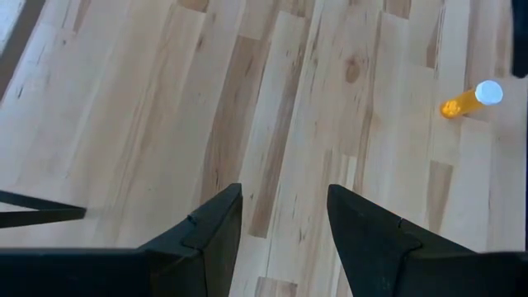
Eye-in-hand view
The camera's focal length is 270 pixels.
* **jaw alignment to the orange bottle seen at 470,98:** 22.3 centimeters to the right; 0.8 centimeters up
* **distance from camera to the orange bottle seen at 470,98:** 30.2 centimeters
